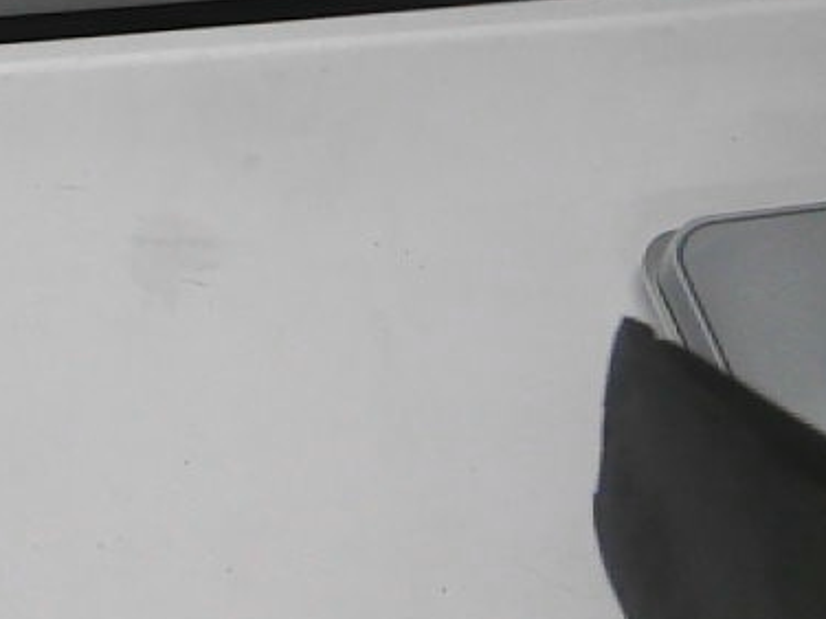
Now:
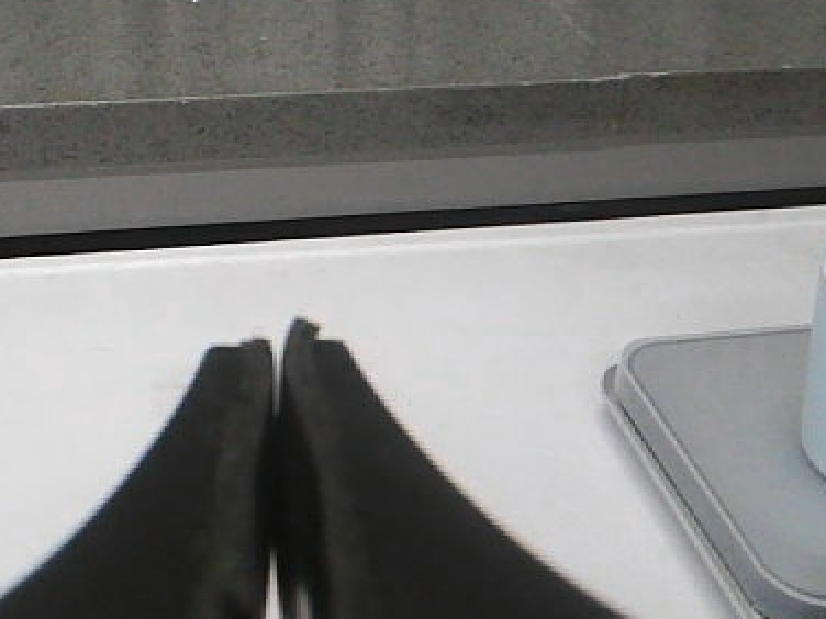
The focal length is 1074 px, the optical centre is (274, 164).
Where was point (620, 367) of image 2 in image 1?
[671, 246]
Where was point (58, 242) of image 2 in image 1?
[12, 29]
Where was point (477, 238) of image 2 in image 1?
[510, 18]
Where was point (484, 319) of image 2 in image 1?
[511, 144]
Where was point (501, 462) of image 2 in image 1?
[521, 350]
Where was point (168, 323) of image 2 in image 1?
[146, 150]
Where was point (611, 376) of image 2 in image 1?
[658, 251]
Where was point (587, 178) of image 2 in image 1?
out of view
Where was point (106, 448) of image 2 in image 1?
[80, 331]
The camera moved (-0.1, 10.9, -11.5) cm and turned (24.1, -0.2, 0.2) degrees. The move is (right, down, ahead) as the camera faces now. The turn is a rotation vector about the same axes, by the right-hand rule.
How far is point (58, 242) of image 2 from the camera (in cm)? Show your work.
In image 1: (12, 29)
Lens distortion: small
With the camera's turn undone = (12, 29) rotated by (-24.1, 0.2, -0.2) degrees = (7, 492)
Shift in y = 492 − 242 = 250 px
Pixels from centre = 492 − 164 = 328 px
Depth = (focal length × move down − pixels from centre × move ahead) ÷ shift = (1074 × 10.9 − 328 × (-11.5)) ÷ 250 = (11706.6 − (-3772)) ÷ 250 = 15478.6 ÷ 250 = 61.9 cm
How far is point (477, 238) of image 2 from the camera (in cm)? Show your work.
In image 1: (510, 18)
Lens distortion: small
With the camera's turn undone = (510, 18) rotated by (-24.1, 0.2, -0.2) degrees = (522, 478)
Shift in y = 478 − 238 = 240 px
Pixels from centre = 478 − 164 = 314 px
Depth = (focal length × move down − pixels from centre × move ahead) ÷ shift = (1074 × 10.9 − 314 × (-11.5)) ÷ 240 = (11706.6 − (-3611)) ÷ 240 = 15317.6 ÷ 240 = 63.8 cm
